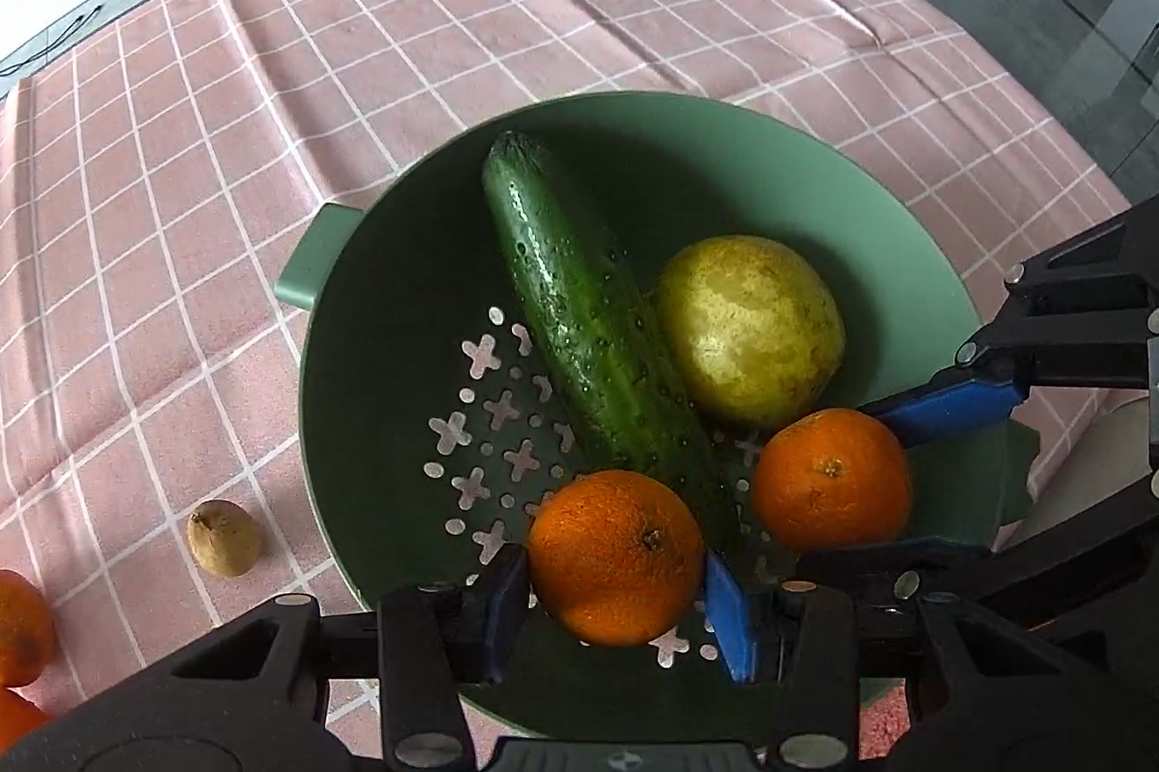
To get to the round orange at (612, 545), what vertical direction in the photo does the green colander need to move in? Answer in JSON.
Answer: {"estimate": "down"}
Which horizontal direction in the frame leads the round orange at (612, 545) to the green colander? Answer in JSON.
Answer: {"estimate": "left"}
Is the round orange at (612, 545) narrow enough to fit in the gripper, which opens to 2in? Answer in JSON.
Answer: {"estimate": true}
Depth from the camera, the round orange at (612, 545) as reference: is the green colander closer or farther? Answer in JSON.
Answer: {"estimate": "farther"}
